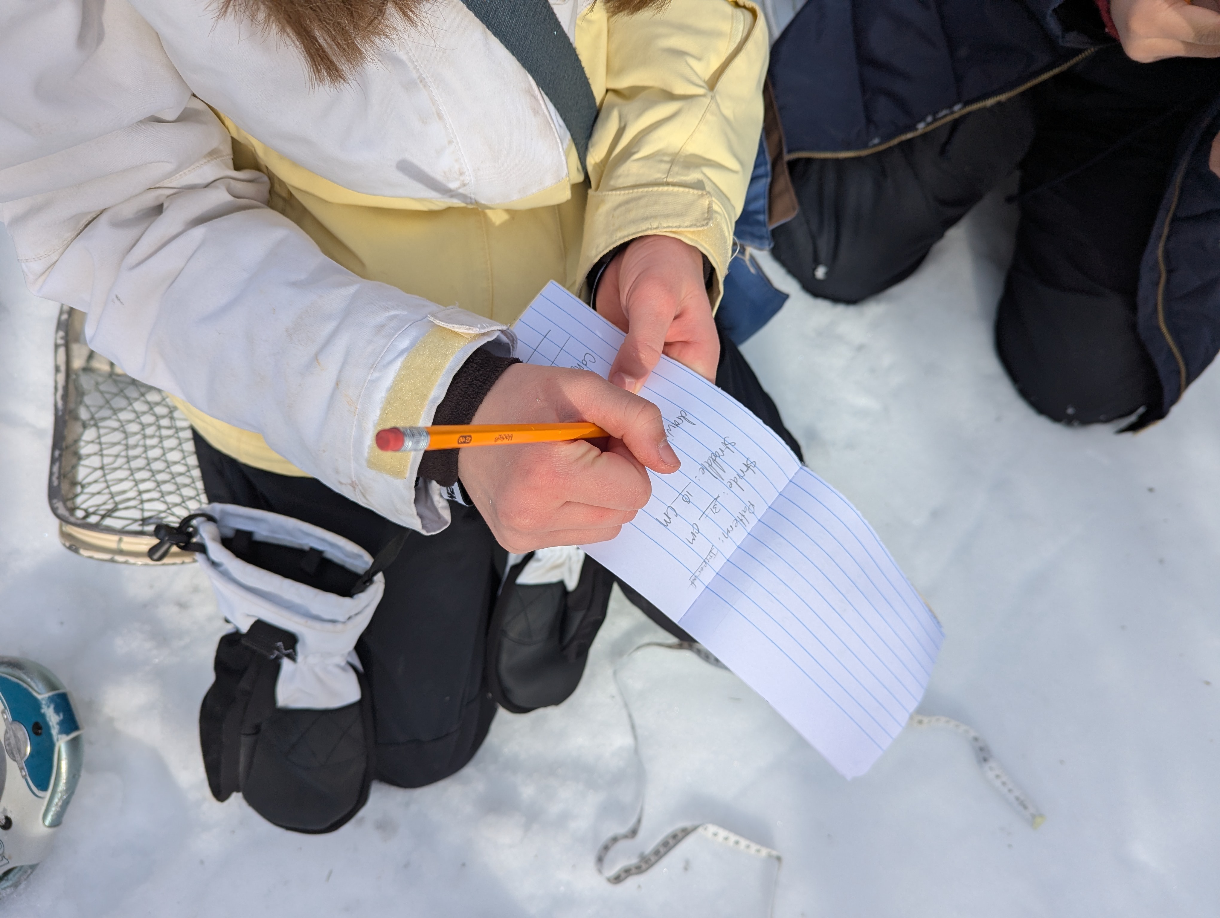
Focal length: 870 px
distance from camera to the lined notebook paper at pixel (759, 557)?
A) 0.771m
B) 1.549m
C) 0.384m
D) 0.191m
C)

How far does the camera sit from the point at (1161, 292)?
A) 0.345m
B) 0.897m
C) 0.557m
C)

How far does the camera sit from the black snow pants at pixel (444, 613)?
A) 0.500m
B) 1.997m
C) 0.794m
D) 1.259m
A)

